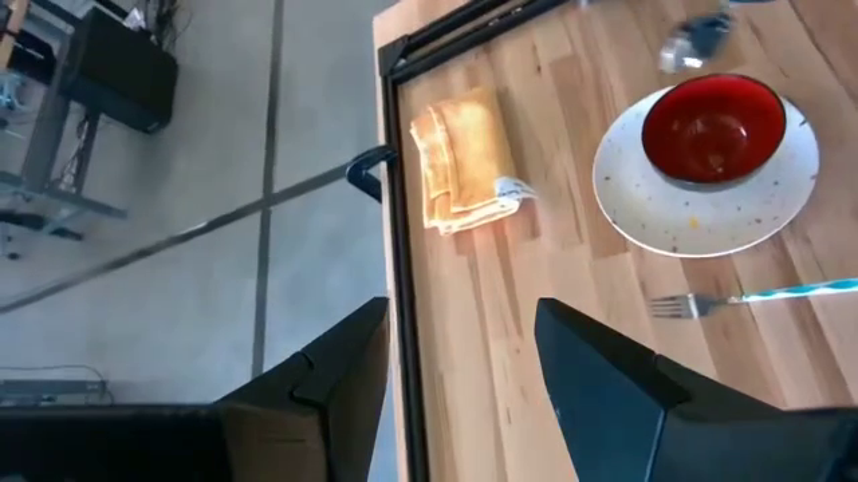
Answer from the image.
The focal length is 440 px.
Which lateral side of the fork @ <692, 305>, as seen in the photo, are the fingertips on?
Left.
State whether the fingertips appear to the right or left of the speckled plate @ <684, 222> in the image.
Left.
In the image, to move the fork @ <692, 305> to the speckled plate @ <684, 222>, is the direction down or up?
Up.
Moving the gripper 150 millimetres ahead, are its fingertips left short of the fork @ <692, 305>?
Yes.
